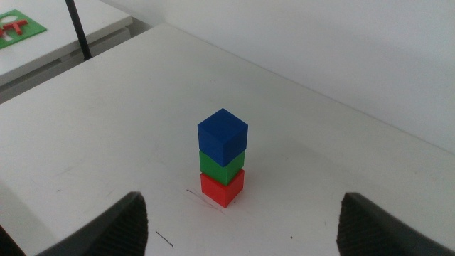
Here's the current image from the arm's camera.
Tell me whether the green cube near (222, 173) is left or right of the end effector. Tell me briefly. Left for the green cube near (222, 173).
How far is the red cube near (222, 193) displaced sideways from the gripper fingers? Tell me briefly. From here, 1.4 centimetres to the left.
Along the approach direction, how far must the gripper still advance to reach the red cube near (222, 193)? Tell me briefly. Roughly 32.6 centimetres ahead of the tips.
